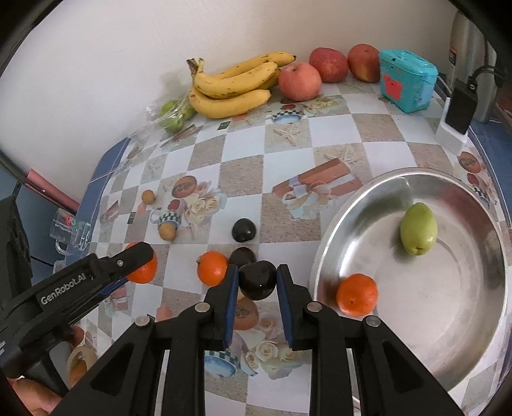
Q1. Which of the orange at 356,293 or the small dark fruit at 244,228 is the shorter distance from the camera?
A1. the orange

